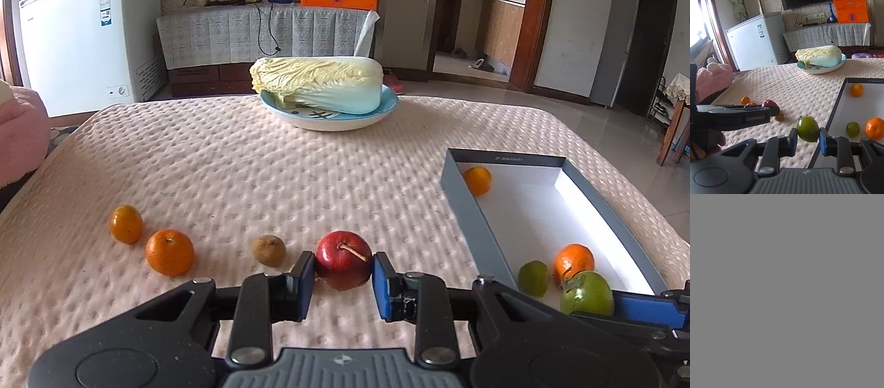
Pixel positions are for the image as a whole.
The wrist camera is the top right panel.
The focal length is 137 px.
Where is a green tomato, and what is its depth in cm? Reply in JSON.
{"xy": [807, 129], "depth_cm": 13.6}
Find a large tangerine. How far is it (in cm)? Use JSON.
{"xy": [876, 128], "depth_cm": 20.1}
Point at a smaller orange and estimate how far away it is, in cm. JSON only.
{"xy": [856, 90], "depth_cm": 32.3}
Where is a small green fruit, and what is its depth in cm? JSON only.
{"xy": [852, 129], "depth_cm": 22.8}
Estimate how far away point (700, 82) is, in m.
0.486
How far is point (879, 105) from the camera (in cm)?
28.7
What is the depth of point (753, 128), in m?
0.323
